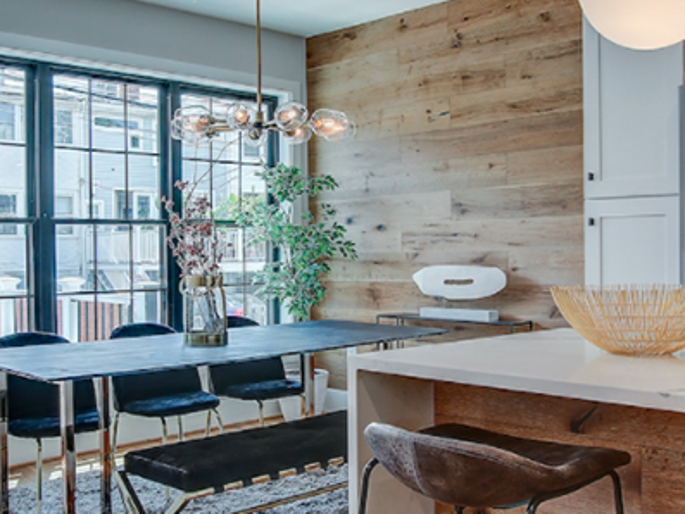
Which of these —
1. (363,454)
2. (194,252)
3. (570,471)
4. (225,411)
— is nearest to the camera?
(570,471)

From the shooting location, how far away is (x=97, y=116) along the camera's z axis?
5075 millimetres

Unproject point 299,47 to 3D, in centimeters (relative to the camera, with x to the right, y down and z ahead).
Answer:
(-31, -149, 604)

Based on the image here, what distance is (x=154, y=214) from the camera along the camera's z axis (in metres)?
5.35

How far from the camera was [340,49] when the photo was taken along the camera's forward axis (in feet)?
19.1

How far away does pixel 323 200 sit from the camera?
599 cm

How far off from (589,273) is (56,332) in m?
2.96

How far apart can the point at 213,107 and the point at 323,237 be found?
3.78 ft

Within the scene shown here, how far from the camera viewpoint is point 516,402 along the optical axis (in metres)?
2.05

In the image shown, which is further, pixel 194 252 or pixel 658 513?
pixel 194 252

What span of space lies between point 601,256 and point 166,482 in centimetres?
225

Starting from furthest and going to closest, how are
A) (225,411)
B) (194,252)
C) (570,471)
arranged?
1. (225,411)
2. (194,252)
3. (570,471)

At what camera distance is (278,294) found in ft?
18.3

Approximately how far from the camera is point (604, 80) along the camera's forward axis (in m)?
3.91

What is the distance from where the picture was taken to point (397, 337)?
4.16 meters

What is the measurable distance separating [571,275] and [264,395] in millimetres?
1760

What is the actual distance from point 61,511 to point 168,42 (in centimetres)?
287

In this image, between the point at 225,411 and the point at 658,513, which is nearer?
the point at 658,513

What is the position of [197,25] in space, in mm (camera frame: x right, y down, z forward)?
(-922, -1477, 5399)

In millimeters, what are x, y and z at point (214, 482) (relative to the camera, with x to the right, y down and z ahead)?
(-421, 742, 2809)

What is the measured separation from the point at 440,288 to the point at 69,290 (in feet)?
7.11

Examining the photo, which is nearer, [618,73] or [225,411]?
[618,73]

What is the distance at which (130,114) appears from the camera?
17.2ft
